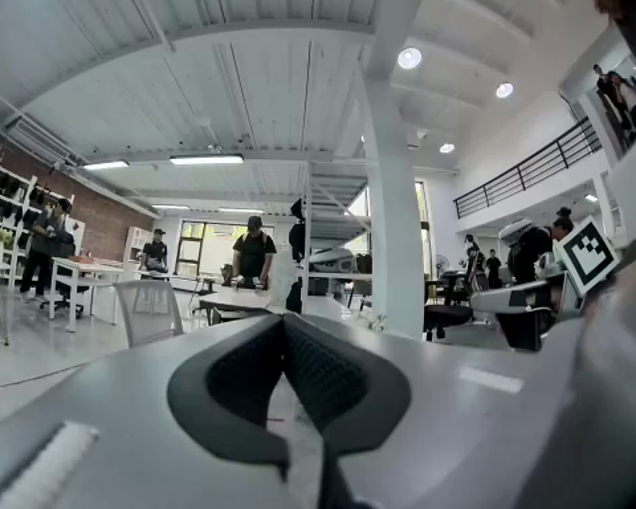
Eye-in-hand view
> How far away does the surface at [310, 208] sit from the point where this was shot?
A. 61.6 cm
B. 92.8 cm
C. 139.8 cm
C.
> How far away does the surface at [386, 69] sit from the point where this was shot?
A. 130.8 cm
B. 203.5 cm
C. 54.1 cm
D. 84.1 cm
A.
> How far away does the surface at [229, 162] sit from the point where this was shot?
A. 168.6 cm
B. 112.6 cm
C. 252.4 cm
C.
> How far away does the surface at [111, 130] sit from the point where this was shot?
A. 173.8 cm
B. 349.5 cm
A.
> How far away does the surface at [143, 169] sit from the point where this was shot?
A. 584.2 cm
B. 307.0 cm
B.
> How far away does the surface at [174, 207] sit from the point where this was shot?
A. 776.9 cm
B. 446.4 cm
B.
